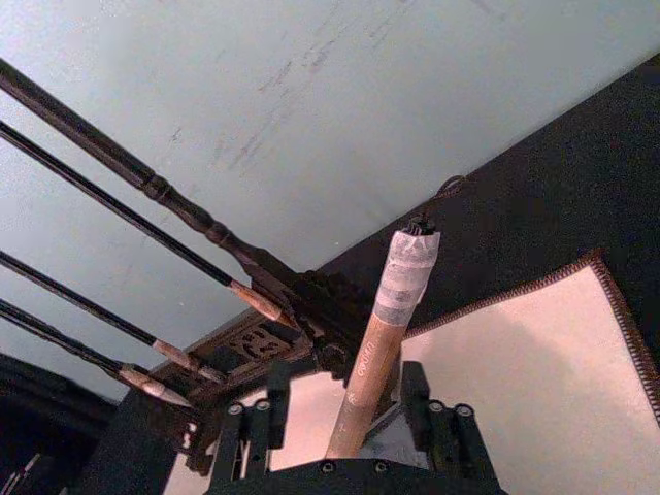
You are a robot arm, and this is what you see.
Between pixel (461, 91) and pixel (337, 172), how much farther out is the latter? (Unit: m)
0.076
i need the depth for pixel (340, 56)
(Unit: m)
0.322
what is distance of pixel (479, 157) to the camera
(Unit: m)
0.363
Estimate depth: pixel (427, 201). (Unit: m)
0.397
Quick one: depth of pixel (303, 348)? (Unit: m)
0.297
